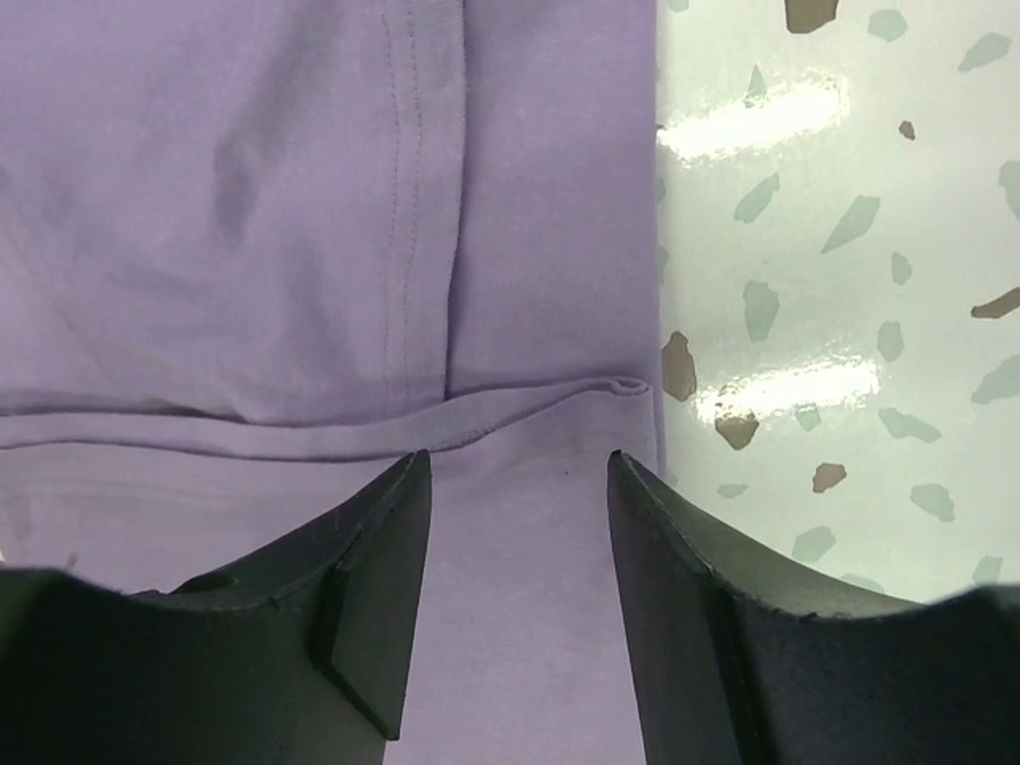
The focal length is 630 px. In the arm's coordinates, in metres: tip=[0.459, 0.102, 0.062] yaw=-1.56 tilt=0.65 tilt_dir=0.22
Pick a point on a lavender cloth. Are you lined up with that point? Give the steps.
Lavender cloth: at (321, 239)
Spot straight below the gripper: (540, 418)
Offset right in the picture ≈ -0.066 m
Offset up in the picture ≈ 0.053 m
Picture right, in the arm's axes = (cos(yaw), sin(yaw)) = (cos(-1.56), sin(-1.56)) = (0.011, -1.000)
Picture up, in the arm's axes = (-sin(yaw), cos(yaw)) = (1.000, 0.011)
Move = offset right × picture right + offset up × picture up = -0.066 × (0.011, -1.000) + 0.053 × (1.000, 0.011) = (0.052, 0.067) m
Goal = tip + move = (0.459, 0.102) + (0.052, 0.067) = (0.511, 0.169) m
Distance to move = √(0.052² + 0.067²) = 0.085 m
Lined up (within 0.02 m)? 0.085 ≥ 0.02, so no
